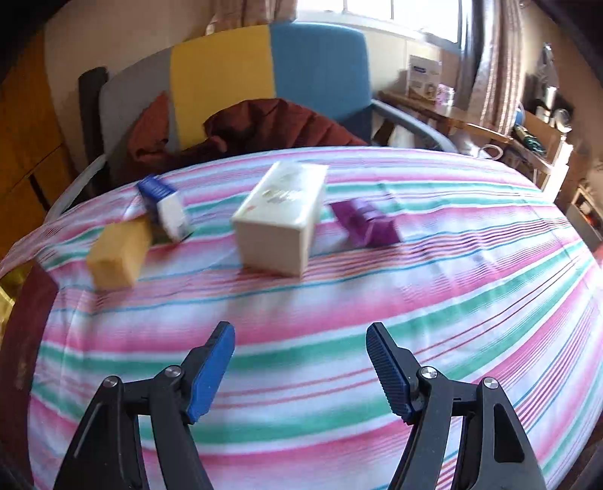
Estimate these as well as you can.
Question: Which sits in front relative to the camera, the spot at (246, 127) or the spot at (307, 454)? Answer in a sentence.
Answer: The spot at (307, 454) is nearer the lens.

Question: Which sits in front relative to the camera, the spot at (217, 216) or the spot at (455, 361)? Answer in a sentence.
Answer: The spot at (455, 361) is nearer the lens.

Question: Which sits in front relative to the camera, the spot at (349, 316) or the spot at (327, 221)? Answer in a sentence.
Answer: The spot at (349, 316) is nearer the lens.

Question: Quick sanity check: the spot at (244, 214) more than 20 cm out from the camera?
Answer: No.

Question: what is distance between the spot at (455, 361) and the spot at (217, 216)
Use cm. Tell me briefly.
Answer: Roughly 25.3 cm in a straight line.

